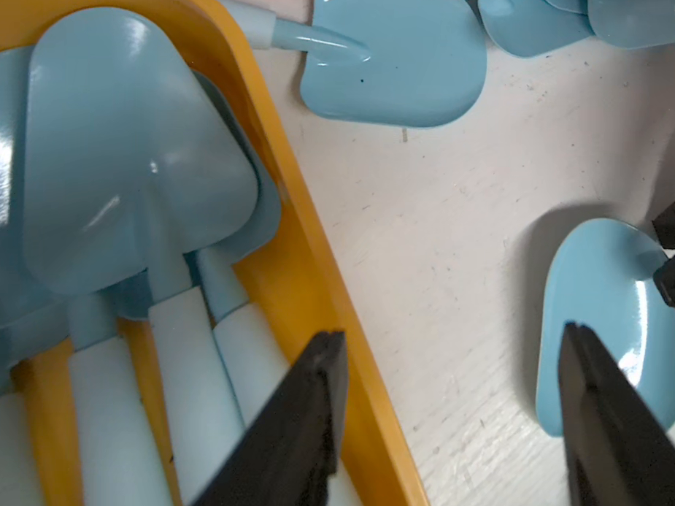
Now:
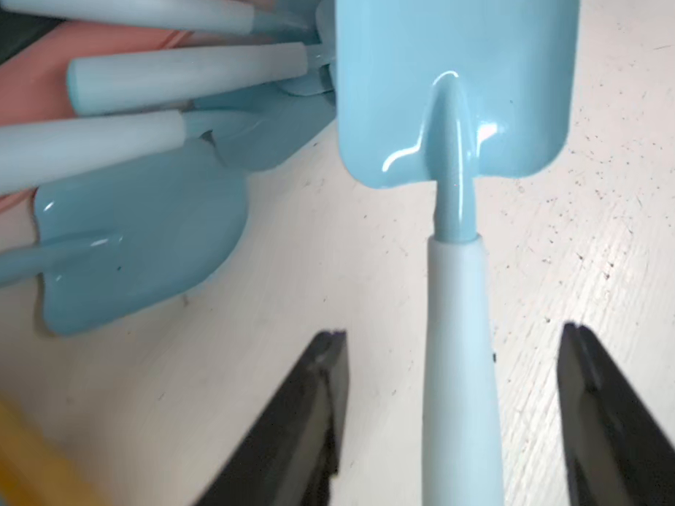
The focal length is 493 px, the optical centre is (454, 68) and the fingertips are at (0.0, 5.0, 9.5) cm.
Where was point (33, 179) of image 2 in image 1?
out of view
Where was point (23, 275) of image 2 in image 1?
[293, 46]
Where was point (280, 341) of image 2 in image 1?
[473, 215]
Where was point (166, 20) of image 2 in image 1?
out of view
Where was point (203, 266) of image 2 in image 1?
[435, 113]
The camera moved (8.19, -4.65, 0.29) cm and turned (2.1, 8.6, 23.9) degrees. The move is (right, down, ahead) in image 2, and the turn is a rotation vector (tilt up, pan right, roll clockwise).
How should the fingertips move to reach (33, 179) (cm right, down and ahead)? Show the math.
In image 1: out of view, so can't triangulate
Depth by eye ~ 18.3 cm
Right of the camera ~ -15.7 cm
Down from the camera ~ 3.9 cm
Offset = (right, down, depth) - fingertips = (-15.7, 3.9, 18.3) - (0.0, 5.0, 9.5) = (-15.7, -1.1, 8.8) cm
If I closed now, would that point be between the fingertips? no
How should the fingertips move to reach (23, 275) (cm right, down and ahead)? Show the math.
In image 1: (293, 46)
Lens distortion: small
Corrected for the turn = (293, 46) rotated by (-2.1, -8.6, -23.9) degrees = (217, 150)
Parallax in x = 217 - 23 = 194 px
Pixels from centre = 217 - 454 = -237 px
Depth = (focal length * move right - pixels from centre * move ahead) / parallax = (493 * 8.19 - (-237) * 0.29) / 194 = (4037.67 - (-68.73)) / 194 = 4106.4 / 194 = 21.2 cm
Right of the camera ~ -18.6 cm
Down from the camera ~ 8.4 cm
Offset = (right, down, depth) - fingertips = (-18.6, 8.4, 21.2) - (0.0, 5.0, 9.5) = (-18.6, 3.4, 11.7) cm
If I closed now, would that point be between the fingertips? no
